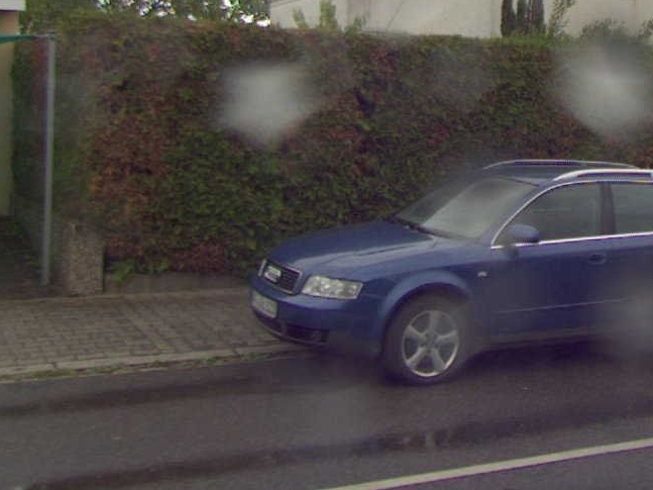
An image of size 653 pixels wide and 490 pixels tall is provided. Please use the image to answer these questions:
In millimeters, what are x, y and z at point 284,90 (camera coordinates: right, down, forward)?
(-397, -1449, 9711)

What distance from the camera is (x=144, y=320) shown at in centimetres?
873

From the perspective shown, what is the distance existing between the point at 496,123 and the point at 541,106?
632 millimetres

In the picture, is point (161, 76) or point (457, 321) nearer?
point (457, 321)

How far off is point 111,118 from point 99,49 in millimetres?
604

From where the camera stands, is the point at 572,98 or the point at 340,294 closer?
the point at 340,294

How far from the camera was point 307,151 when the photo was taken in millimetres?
10022

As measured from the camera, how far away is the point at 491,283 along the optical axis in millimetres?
6932

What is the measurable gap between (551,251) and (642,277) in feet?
3.04

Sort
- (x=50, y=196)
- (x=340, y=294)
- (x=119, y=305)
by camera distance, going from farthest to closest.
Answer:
(x=50, y=196)
(x=119, y=305)
(x=340, y=294)

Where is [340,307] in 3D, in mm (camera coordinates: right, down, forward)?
(109, 390, 6668)

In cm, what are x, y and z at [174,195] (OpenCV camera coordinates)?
(-140, -46, 960)

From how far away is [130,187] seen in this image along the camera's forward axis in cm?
946

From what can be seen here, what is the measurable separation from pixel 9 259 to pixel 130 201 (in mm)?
2053

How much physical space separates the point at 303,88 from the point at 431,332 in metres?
3.72

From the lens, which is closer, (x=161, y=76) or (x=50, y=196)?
(x=161, y=76)

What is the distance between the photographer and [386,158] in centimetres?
1045

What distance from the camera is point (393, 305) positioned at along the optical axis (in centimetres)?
676

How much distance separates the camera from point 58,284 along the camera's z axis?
9.82m

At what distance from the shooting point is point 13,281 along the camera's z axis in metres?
9.80

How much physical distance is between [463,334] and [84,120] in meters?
4.28

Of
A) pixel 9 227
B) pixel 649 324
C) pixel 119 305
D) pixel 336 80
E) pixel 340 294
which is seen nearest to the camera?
pixel 340 294

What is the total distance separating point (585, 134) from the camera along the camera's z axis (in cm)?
1147
